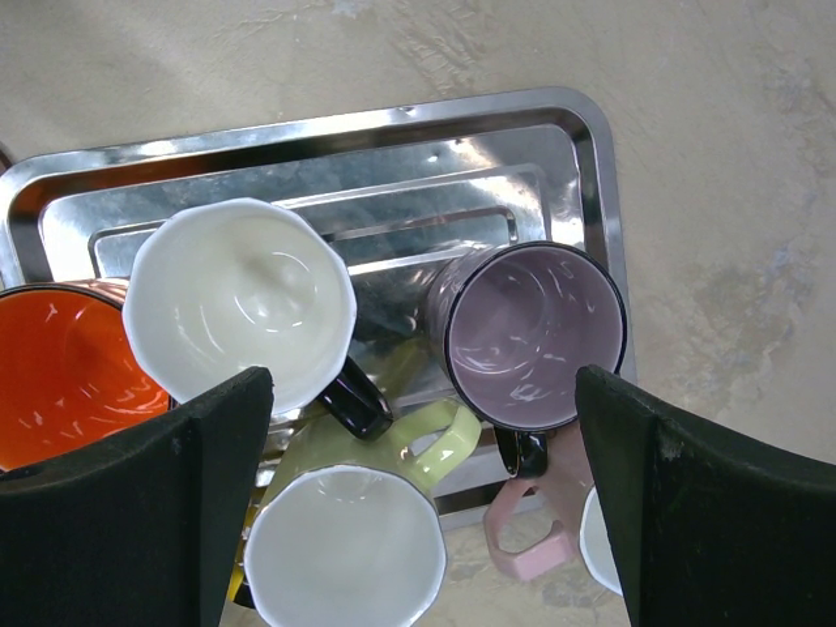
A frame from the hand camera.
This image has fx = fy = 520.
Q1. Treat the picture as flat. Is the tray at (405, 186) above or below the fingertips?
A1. Above.

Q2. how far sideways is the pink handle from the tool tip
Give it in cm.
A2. Right: 4.8 centimeters.

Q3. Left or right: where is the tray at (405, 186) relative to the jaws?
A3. Left.

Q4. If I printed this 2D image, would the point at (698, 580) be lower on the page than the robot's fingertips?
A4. Yes.

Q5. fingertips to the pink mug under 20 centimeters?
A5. Yes.

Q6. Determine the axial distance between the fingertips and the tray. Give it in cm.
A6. 17.2 centimeters.

